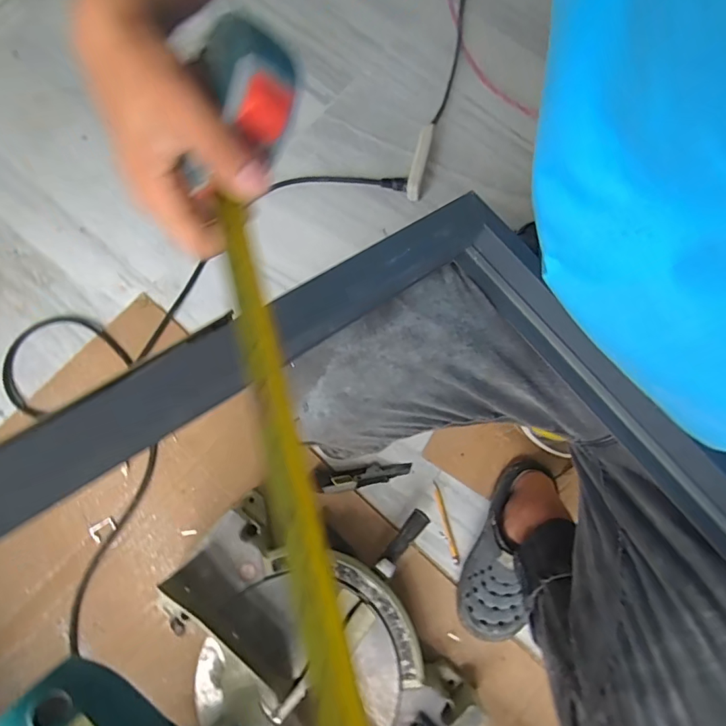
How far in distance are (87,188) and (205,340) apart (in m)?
0.801

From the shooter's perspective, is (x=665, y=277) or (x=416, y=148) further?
(x=416, y=148)

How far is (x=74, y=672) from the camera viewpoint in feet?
1.238

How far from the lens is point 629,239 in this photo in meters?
0.305

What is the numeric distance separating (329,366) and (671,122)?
26.8cm

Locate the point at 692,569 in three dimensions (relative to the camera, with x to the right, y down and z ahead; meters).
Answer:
(0.267, 0.167, 0.378)

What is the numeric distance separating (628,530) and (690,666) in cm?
10.4

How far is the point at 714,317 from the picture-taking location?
27.2cm

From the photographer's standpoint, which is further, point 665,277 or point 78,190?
point 78,190

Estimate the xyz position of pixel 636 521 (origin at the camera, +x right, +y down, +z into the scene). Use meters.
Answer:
(0.243, 0.141, 0.415)

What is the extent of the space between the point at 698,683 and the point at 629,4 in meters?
0.445

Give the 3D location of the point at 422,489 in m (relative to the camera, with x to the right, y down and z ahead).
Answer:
(0.099, 0.210, 0.771)

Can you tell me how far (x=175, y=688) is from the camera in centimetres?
69.0

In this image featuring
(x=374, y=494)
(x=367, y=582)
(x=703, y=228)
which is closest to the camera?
(x=703, y=228)

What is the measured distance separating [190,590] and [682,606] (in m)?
0.572

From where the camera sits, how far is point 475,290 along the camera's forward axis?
42.6cm

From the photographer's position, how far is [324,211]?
33.60 inches

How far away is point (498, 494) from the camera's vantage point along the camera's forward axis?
73.9 centimetres

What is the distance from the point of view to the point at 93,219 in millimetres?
875

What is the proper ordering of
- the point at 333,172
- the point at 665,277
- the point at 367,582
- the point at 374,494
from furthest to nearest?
the point at 333,172
the point at 374,494
the point at 367,582
the point at 665,277

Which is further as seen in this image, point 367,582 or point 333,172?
point 333,172

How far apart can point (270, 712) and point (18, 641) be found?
0.405m

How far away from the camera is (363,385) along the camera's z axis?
390 mm
